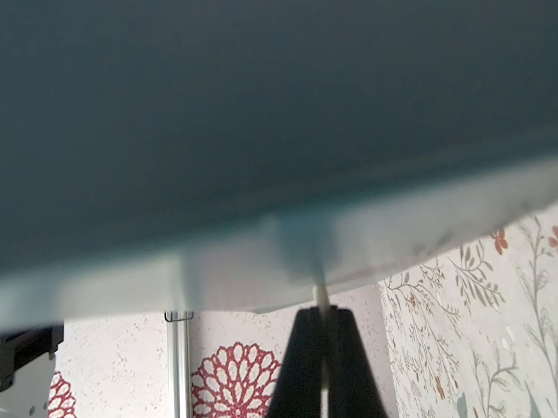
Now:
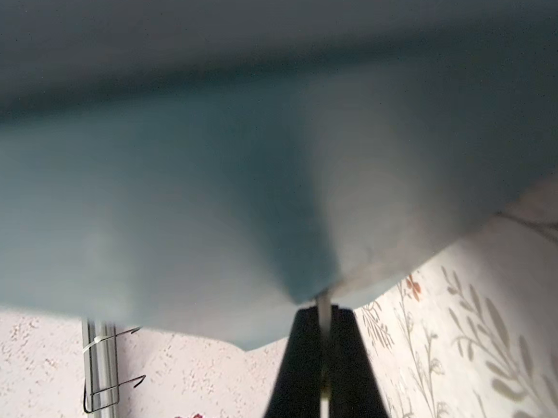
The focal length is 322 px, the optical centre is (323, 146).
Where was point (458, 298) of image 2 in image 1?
out of view
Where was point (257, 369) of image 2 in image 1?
hidden
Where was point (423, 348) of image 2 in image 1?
[557, 304]
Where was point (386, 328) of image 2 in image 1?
[495, 287]
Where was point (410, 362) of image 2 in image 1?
[529, 319]
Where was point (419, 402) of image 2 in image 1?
[533, 356]
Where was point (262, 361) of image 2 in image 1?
hidden
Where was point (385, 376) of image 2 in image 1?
[479, 334]
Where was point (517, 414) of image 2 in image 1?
out of view
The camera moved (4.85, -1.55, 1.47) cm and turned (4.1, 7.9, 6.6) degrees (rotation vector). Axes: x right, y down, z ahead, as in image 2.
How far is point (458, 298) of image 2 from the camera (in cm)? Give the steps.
Match in image 1: out of view, so can't triangulate
Depth ≈ 10.1 cm
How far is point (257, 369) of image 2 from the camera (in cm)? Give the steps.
Match in image 1: hidden, so can't triangulate
Depth ≈ 57.8 cm
